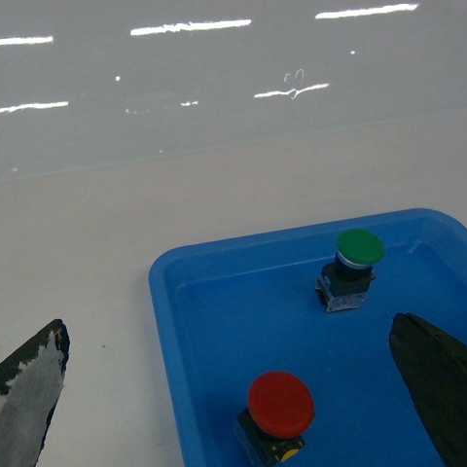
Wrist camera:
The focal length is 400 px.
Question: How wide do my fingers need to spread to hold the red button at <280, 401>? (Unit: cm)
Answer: 3.7 centimeters

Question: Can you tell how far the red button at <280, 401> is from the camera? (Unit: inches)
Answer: 8.9 inches

